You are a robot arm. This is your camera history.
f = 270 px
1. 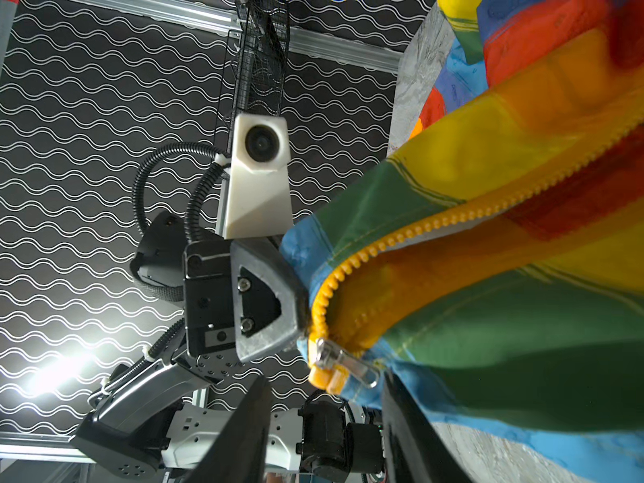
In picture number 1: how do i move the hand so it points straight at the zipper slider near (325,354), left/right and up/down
right: 0.1 centimeters and up: 0.9 centimeters
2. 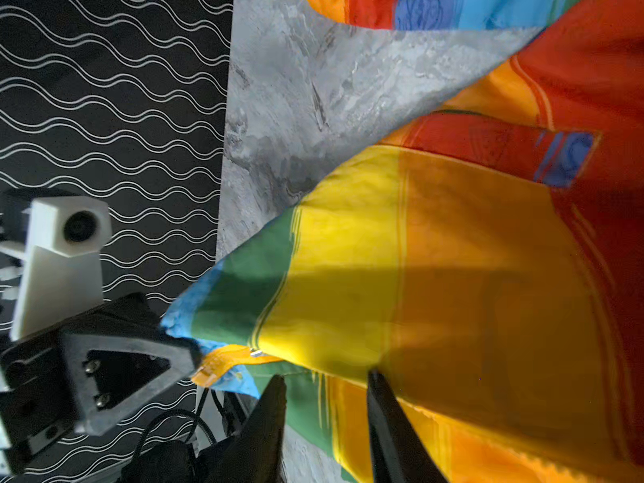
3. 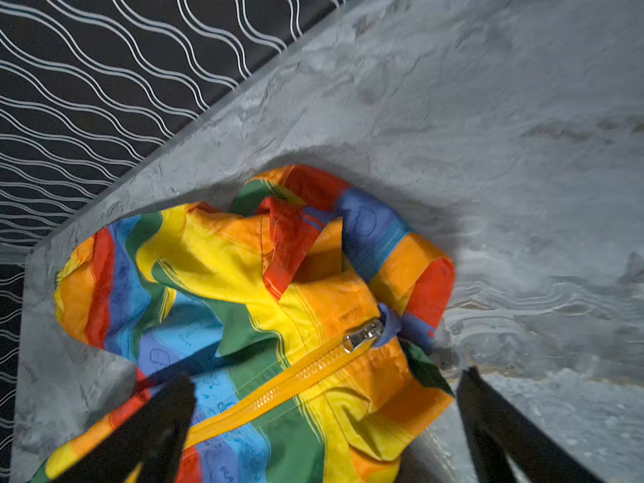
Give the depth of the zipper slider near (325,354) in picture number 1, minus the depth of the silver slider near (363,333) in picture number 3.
-7.8 centimeters
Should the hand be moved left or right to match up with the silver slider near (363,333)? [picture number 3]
right
